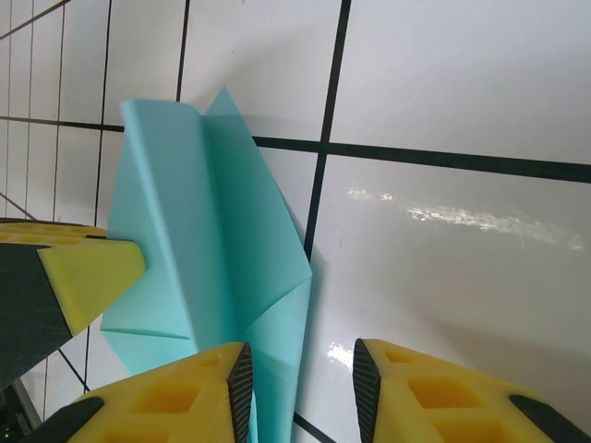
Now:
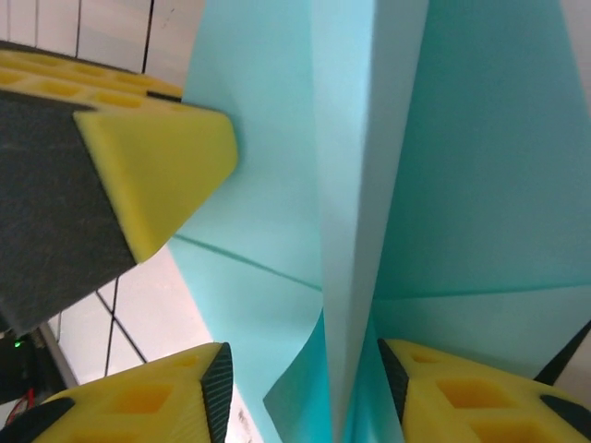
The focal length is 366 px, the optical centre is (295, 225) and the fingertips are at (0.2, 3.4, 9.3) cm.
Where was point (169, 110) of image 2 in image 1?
[98, 243]
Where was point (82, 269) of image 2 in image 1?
[36, 343]
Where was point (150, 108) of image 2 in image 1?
[86, 243]
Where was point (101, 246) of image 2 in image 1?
[49, 326]
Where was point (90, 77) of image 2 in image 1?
[52, 231]
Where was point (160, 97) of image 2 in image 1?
[93, 237]
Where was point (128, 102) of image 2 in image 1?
[72, 242]
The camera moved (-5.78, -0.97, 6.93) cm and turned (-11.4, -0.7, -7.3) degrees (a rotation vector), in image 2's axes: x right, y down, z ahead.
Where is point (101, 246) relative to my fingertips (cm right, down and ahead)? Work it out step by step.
Match in image 1: (49, 326)
Lens distortion: too large to triangulate
Estimated depth: about 7.9 cm
Right of the camera = (x - centre x) * depth / focal length = (101 - 295) * 7.9 / 366 = -4.2 cm
Down from the camera = (y - centre y) * depth / focal length = (246 - 225) * 7.9 / 366 = 0.5 cm
Offset = (right, down, depth) - fingertips = (-4.2, 0.5, 7.9) - (0.2, 3.4, 9.3) = (-4.4, -2.9, -1.4) cm
Is that point where the fingertips would close? no
